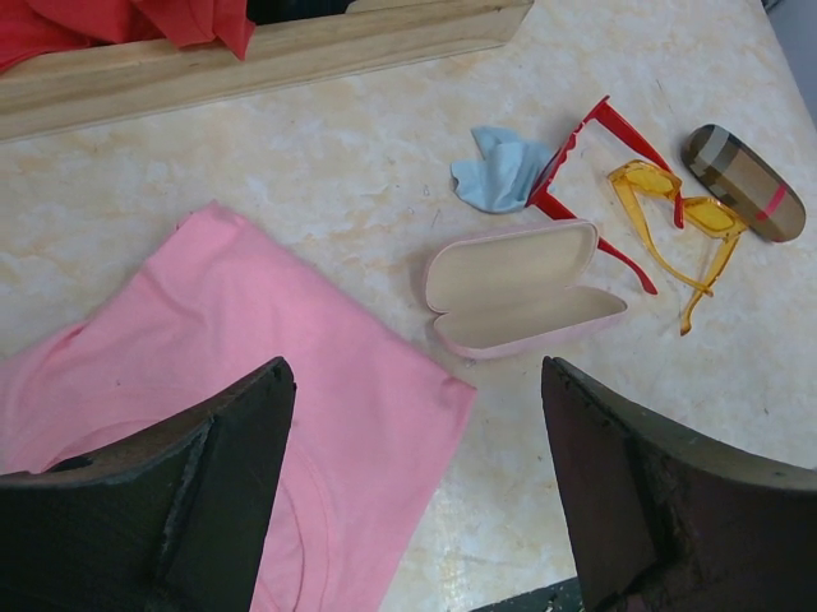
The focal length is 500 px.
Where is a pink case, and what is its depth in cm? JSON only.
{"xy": [503, 292], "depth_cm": 40.3}
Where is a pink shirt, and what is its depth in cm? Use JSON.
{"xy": [222, 302], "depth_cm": 30.0}
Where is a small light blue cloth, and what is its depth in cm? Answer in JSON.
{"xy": [494, 184], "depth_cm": 42.3}
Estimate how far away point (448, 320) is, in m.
0.375
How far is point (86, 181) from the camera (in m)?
0.322
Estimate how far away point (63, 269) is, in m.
0.302
